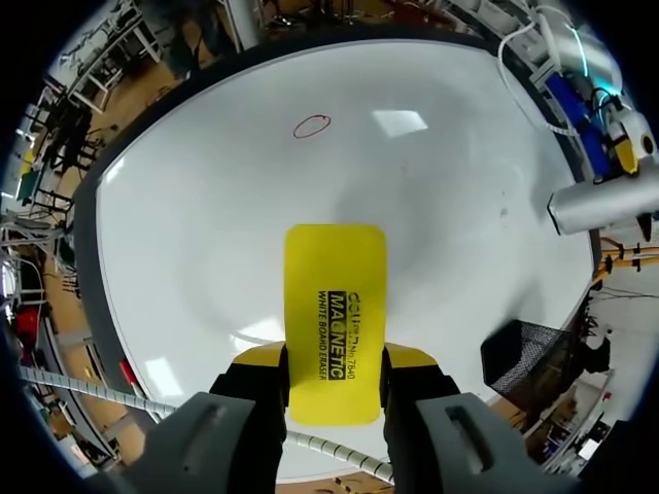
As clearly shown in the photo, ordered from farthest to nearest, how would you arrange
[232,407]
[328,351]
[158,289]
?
[158,289], [328,351], [232,407]

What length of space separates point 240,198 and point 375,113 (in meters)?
0.177

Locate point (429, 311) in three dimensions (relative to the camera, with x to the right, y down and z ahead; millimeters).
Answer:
(96, 60, 199)

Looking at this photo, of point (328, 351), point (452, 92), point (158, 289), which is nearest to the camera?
point (328, 351)

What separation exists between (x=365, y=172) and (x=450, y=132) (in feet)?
0.438

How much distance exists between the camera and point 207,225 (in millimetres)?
199

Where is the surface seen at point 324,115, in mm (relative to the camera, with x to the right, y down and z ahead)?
(-11, -153, 209)

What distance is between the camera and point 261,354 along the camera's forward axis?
84 millimetres

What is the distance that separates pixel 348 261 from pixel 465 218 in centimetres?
17.9

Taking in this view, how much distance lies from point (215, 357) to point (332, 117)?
29.4cm

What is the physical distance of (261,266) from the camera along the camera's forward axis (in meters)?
0.198

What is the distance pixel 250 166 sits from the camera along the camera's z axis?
0.204m

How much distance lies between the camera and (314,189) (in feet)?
0.669

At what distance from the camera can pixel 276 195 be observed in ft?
0.665

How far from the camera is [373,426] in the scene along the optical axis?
0.622 ft

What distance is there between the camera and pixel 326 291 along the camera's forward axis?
96 millimetres

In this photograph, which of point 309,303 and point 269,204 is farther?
point 269,204

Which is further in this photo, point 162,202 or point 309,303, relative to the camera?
point 162,202

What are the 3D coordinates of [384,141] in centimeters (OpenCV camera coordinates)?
(5.4, -11.9, 20.9)

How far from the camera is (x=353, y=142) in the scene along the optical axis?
20.8 cm

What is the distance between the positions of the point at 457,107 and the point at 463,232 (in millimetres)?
182

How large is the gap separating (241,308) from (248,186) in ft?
0.402
